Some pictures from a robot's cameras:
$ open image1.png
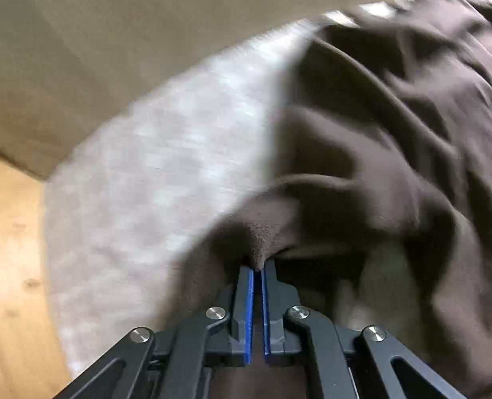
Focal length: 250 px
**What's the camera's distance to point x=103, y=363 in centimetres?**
4.7cm.

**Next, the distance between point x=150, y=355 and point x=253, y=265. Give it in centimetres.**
6.2cm.

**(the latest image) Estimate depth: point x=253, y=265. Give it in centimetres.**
10.6cm.

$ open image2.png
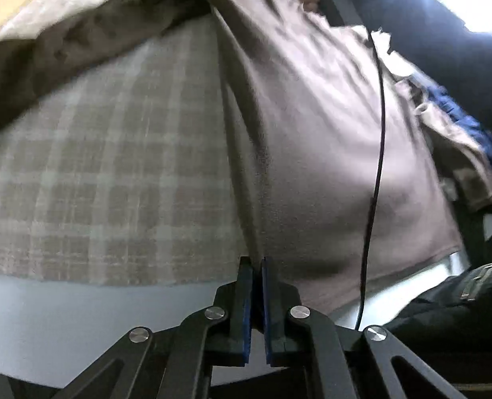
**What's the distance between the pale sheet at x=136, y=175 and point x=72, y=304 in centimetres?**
10.7cm.

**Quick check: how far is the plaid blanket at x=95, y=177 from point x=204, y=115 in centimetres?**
11.0cm.

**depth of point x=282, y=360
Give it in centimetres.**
6.6cm.

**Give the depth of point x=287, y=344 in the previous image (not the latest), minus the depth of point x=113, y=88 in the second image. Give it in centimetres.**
-12.3cm.

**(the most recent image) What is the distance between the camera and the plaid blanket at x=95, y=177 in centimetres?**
16.0cm.

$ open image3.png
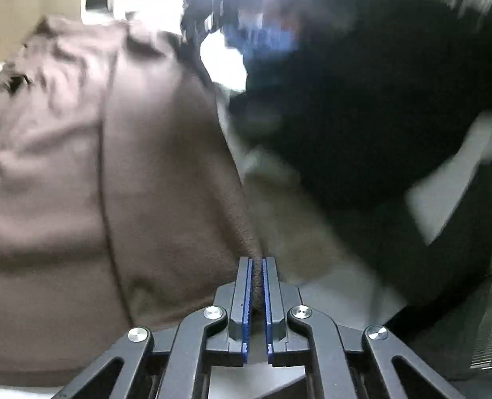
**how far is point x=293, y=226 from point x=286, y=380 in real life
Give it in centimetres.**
12.0cm.

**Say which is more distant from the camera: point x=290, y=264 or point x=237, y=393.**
Point x=290, y=264.

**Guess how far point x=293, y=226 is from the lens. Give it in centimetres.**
19.6cm.

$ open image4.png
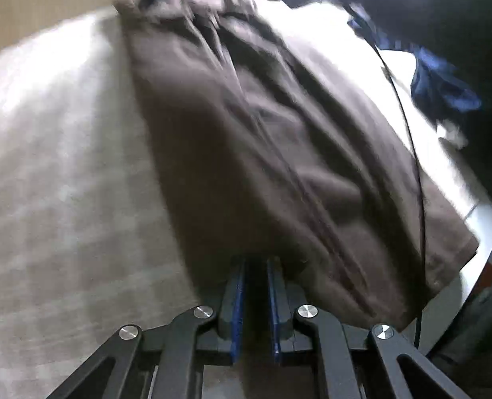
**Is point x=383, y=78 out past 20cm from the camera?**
Yep.

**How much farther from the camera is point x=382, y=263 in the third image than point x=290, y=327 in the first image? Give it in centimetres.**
11.2cm.

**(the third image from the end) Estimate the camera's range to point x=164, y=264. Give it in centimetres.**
16.2cm.

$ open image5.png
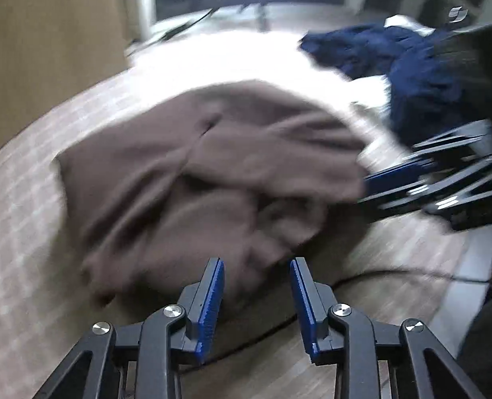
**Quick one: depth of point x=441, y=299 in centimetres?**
17.7cm.

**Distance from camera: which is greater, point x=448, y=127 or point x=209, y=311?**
Point x=448, y=127.

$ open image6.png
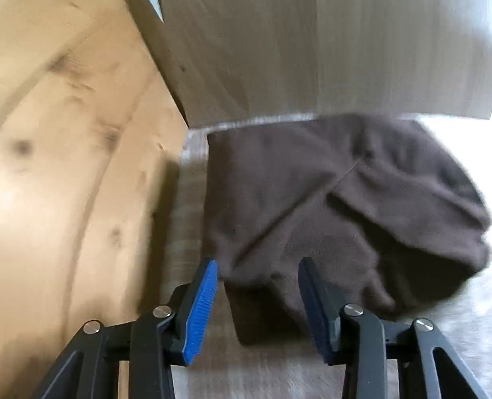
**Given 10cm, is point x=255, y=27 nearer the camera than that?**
Nope.

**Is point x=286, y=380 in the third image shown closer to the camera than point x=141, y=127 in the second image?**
Yep.

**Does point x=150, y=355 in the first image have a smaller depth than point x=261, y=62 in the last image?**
Yep.

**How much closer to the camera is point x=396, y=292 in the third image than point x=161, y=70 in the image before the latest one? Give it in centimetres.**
20.5cm.

